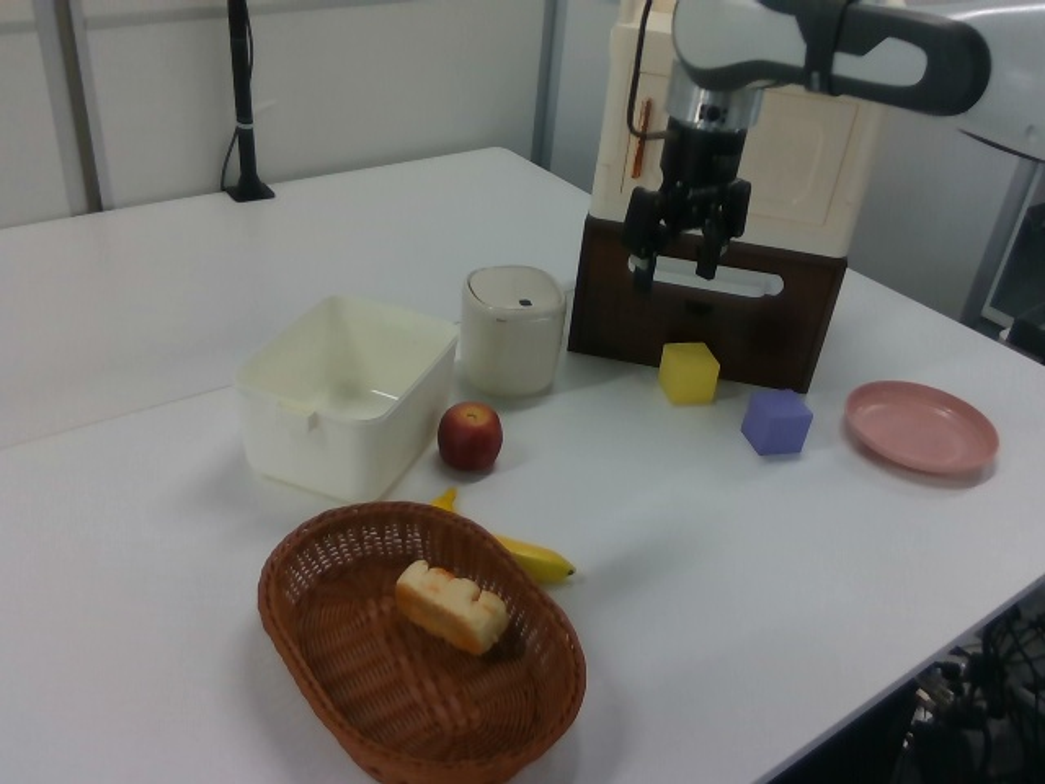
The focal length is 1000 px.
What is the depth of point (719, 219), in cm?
98.0
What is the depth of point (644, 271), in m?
0.967
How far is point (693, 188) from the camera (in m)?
0.945
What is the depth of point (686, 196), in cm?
94.5
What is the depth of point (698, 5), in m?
0.744
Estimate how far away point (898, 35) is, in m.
0.651
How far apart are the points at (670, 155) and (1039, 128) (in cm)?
35.7
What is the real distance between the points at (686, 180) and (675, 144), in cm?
3.5
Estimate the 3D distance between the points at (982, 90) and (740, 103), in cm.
27.5
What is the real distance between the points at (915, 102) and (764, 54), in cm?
11.8
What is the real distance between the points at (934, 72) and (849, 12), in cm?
7.4
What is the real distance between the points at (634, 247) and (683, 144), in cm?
10.3
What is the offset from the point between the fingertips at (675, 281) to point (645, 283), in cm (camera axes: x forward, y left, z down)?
-3.7, 3.4, 0.6
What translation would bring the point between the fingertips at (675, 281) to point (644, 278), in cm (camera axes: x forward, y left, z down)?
-4.1, 3.6, 0.1
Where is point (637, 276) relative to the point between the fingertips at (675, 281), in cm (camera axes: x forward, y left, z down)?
-3.6, 4.2, -0.1
